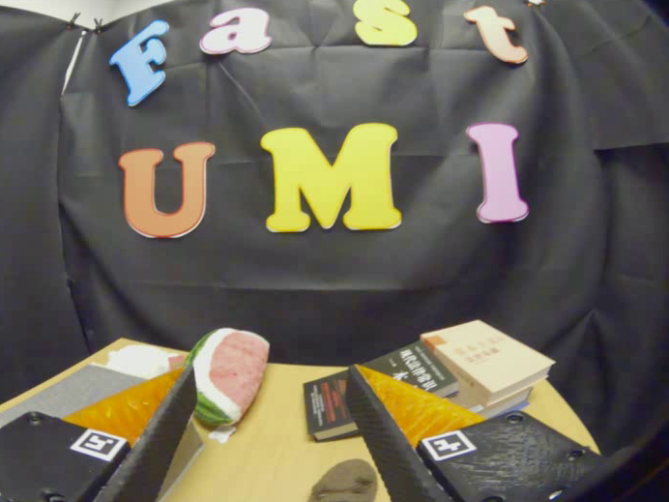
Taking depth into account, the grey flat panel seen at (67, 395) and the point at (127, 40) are one thousand three hundred twenty-three millimetres apart.
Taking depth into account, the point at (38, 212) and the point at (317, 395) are one thousand seventy millimetres apart.
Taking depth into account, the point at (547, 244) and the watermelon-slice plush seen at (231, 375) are nine hundred thirty-four millimetres apart.
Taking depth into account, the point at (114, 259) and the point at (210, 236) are three hundred sixty-four millimetres apart.
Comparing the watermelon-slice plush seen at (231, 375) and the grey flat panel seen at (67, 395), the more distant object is the watermelon-slice plush.
